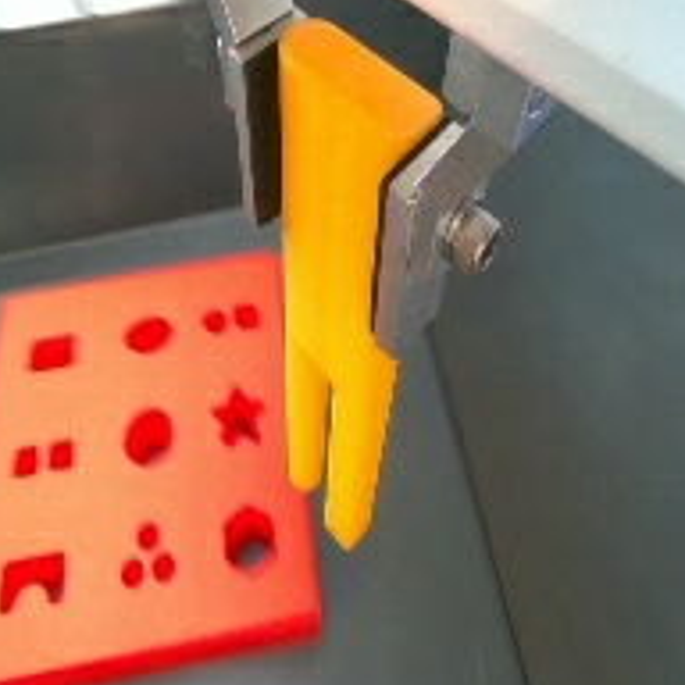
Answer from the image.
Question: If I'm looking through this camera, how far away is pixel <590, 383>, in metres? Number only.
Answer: 0.385

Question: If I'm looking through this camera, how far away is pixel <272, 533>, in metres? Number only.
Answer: 0.376

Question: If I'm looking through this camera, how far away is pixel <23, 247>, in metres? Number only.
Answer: 0.523

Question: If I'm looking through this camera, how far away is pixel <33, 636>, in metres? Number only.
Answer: 0.330

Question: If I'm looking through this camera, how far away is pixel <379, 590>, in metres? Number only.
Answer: 0.403

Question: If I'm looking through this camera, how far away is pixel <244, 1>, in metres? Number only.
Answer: 0.122

